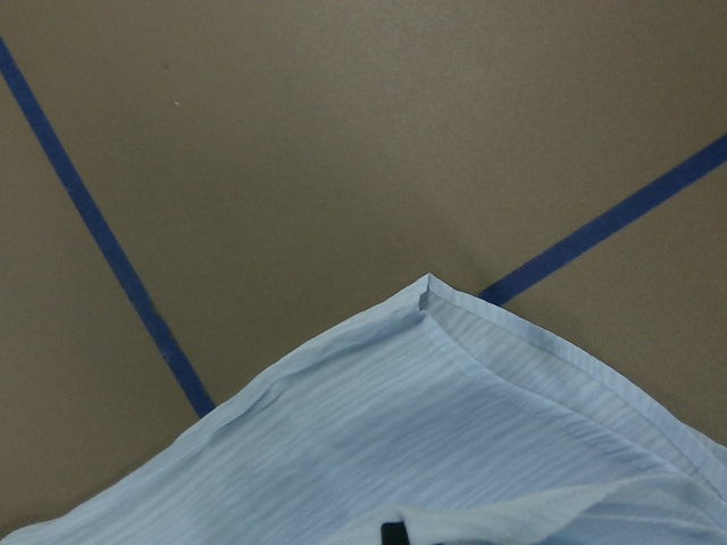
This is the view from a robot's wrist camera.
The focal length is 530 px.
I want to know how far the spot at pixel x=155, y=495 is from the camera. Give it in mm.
240 mm
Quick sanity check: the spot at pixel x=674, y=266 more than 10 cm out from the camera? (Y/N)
Y
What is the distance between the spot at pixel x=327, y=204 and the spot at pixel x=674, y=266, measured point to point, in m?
0.152 m
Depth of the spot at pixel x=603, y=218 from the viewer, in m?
0.226 m
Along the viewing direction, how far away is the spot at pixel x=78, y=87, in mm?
272 mm
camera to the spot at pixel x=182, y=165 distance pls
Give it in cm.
25.9 cm
